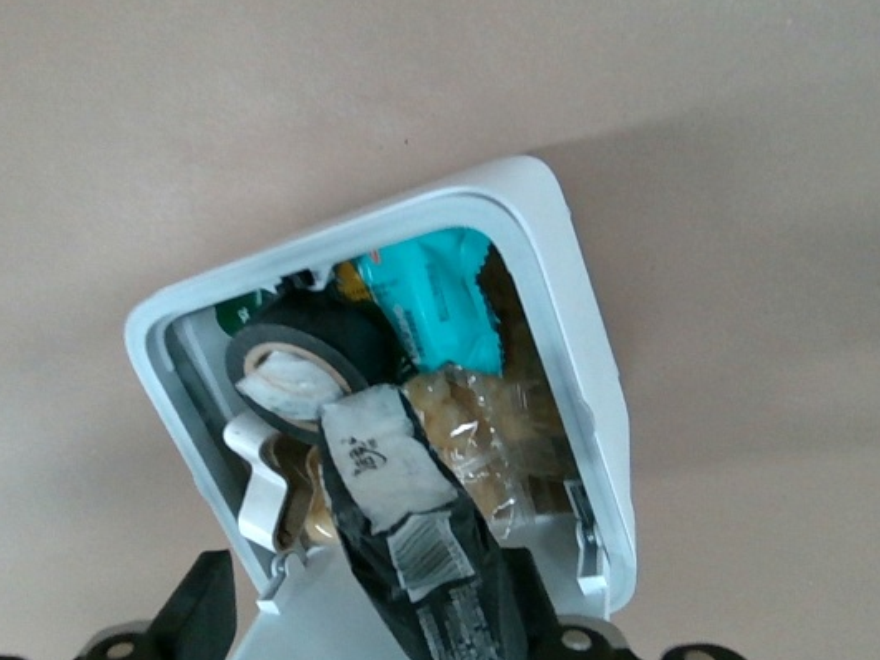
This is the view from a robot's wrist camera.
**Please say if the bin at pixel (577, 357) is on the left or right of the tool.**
right

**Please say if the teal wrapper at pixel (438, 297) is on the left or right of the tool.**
right

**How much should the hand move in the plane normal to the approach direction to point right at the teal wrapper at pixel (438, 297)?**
right by 2.0cm, then up by 6.9cm

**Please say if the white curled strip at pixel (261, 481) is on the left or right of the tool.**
left

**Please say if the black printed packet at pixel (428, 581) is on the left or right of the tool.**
right

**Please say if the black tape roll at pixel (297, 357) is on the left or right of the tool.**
left

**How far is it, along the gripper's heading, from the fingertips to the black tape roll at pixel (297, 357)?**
roughly 4.9cm

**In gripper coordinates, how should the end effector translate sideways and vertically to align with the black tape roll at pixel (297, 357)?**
left by 2.4cm, then up by 4.9cm

